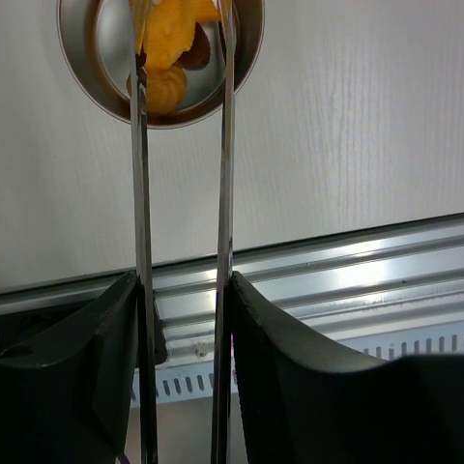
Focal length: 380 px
grip width for the orange swirl cookie near column 165, row 82:
25 mm
